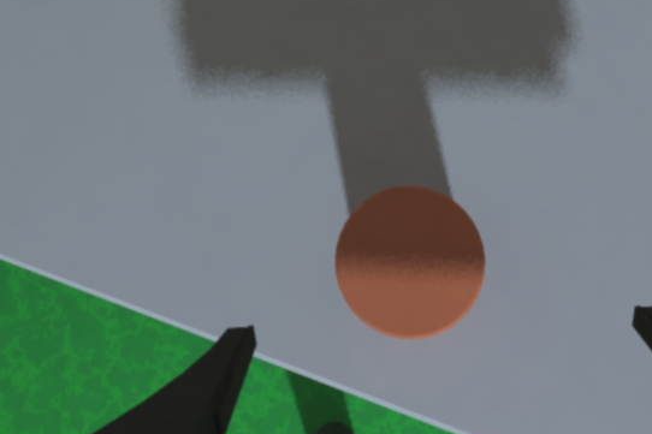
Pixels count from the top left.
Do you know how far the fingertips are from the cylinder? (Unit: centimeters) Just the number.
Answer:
1.8
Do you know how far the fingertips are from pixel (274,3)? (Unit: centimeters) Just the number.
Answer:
14.4
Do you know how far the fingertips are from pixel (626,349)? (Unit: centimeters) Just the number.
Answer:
8.2
